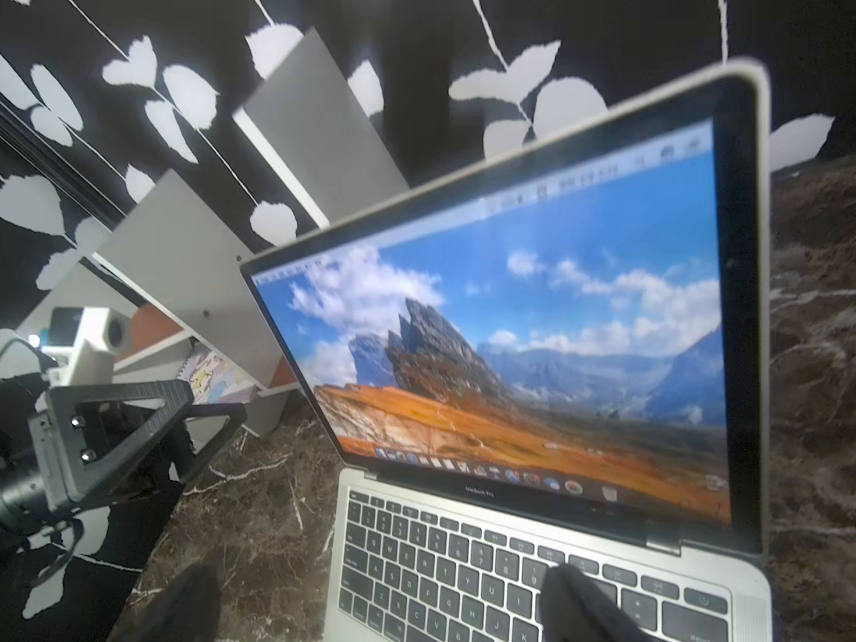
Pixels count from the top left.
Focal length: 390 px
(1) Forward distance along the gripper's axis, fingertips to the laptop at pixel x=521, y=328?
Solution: 0.121 m.
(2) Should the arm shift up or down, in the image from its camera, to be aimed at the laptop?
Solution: Up.
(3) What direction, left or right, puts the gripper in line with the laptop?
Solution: Right.
